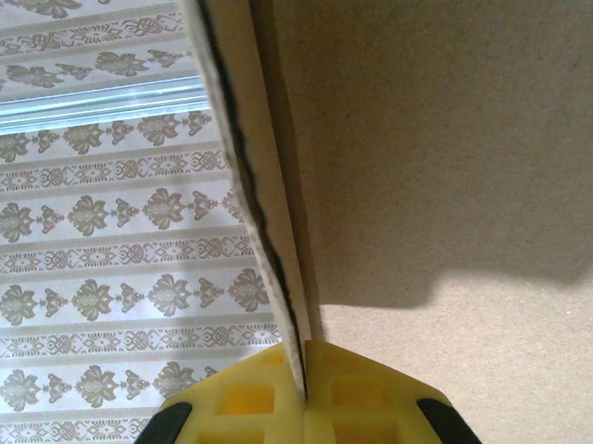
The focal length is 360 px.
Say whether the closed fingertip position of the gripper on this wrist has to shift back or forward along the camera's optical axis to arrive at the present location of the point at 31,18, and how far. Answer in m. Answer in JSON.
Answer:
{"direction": "forward", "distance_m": 0.307}

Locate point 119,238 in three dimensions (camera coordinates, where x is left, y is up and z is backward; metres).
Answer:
(0.299, -0.027, -0.598)

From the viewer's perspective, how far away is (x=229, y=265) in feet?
1.89

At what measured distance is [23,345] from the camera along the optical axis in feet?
1.98

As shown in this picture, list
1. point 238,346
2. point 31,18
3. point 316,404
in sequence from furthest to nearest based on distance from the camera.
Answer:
point 238,346
point 31,18
point 316,404

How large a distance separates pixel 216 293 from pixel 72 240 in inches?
10.44

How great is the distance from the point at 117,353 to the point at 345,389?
2.065 feet

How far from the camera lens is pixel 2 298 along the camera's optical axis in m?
0.61

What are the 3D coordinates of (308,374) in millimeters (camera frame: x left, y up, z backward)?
(-2, -30, -72)

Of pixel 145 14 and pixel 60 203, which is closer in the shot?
pixel 145 14

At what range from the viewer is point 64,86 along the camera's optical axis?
555 millimetres

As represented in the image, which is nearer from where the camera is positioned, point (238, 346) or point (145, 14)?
point (145, 14)

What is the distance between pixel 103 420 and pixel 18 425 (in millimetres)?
148

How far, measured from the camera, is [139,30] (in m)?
0.44

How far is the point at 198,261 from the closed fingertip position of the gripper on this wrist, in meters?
0.52

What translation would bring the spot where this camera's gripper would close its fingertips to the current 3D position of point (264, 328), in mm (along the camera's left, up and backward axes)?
(56, -132, -473)

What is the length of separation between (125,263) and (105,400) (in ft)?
0.75

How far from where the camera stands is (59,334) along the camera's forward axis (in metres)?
0.60

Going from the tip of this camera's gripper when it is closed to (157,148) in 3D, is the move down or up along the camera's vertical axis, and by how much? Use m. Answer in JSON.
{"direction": "up", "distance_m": 0.157}

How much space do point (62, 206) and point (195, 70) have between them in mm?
327

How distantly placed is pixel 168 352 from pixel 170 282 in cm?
11.3

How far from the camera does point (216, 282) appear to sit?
0.58m

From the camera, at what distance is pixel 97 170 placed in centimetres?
60.6

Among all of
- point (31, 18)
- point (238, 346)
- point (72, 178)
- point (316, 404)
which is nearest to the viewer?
point (316, 404)

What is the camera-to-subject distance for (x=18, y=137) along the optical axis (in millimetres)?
621

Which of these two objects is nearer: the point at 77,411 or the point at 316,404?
the point at 316,404

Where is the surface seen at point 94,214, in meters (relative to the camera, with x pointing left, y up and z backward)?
(0.343, 0.013, -0.604)
